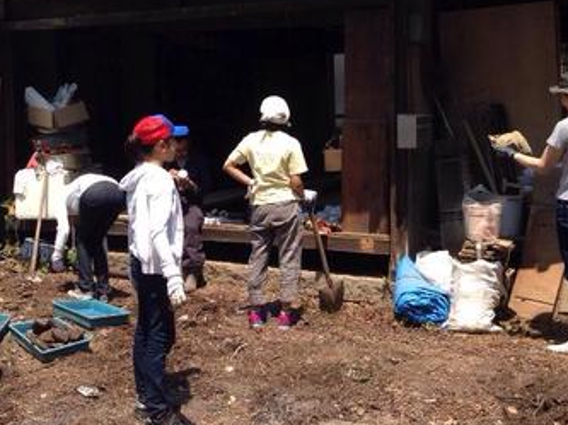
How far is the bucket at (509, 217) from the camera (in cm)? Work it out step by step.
Edges: (512, 194), (510, 239)
Actual size ≈ 39.5 cm
Apparent size = √((512 - 510)² + (239 - 194)²) = 45 px
Focal length ≈ 870 px
Distance from the camera = focal length × actual size / apparent size = 870 × 39.5 / 45 = 763.7 cm
